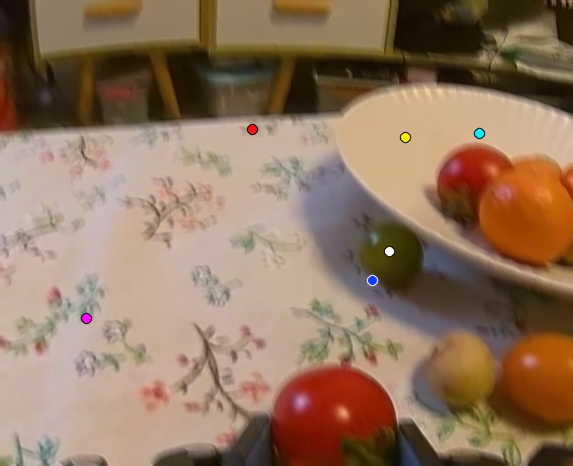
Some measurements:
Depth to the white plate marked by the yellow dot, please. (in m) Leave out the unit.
0.287
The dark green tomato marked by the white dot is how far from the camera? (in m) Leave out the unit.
0.215
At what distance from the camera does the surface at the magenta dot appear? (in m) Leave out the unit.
0.199
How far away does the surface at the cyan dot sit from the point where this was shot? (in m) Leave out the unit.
0.310
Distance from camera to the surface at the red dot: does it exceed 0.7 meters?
no
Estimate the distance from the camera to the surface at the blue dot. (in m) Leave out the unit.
0.223
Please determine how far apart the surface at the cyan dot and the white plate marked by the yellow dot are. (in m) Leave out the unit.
0.059
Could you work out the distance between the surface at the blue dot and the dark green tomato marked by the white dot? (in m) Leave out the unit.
0.016
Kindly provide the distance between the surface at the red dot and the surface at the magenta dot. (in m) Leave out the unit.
0.189
